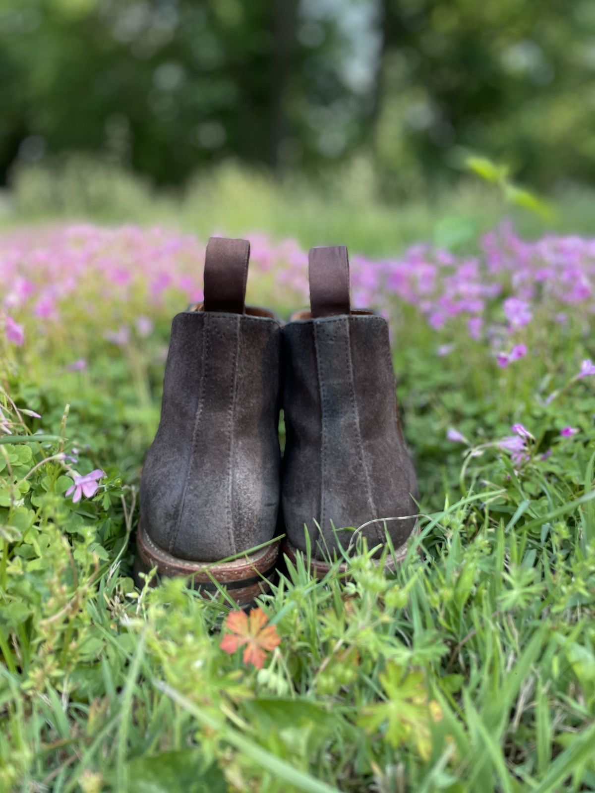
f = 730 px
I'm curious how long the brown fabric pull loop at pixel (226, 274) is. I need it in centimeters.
3.9 cm
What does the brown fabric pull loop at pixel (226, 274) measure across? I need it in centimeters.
2.3 cm
